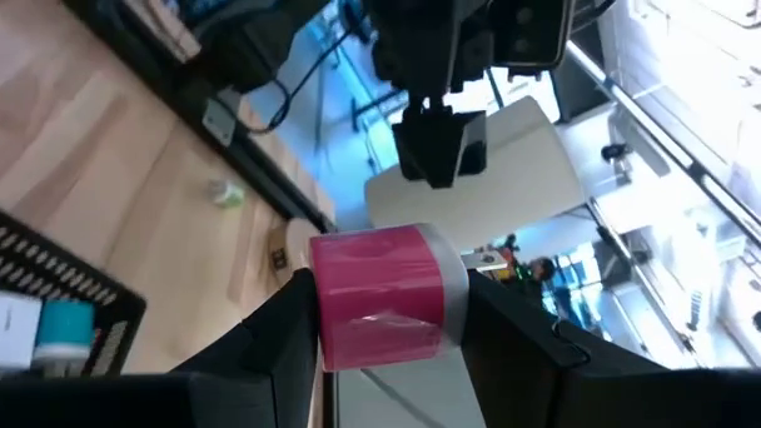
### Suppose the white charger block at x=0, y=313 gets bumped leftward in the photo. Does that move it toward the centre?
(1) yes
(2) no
2

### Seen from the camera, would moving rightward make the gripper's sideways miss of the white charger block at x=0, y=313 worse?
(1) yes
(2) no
1

